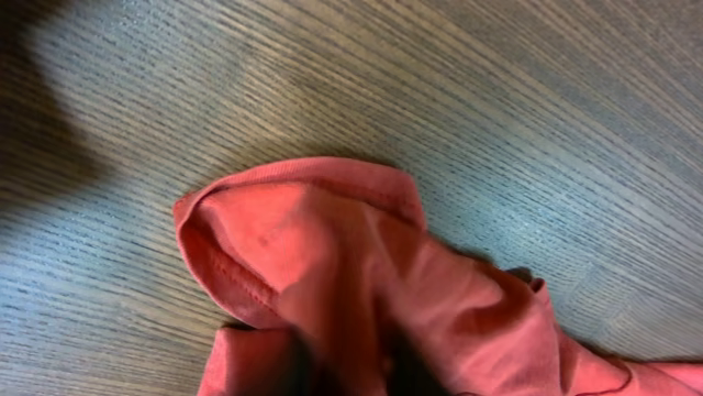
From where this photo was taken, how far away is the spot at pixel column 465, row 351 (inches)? Somewhere near 5.0 in.
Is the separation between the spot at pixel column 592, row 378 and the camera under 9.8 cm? No.
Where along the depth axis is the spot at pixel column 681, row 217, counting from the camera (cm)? Roughly 15.7 cm from the viewpoint.
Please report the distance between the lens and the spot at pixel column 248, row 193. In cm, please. 10.6 cm from the camera.
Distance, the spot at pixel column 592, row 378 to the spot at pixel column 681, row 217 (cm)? Straight line: 8.5 cm.
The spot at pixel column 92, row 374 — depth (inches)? Looks like 5.0 in.
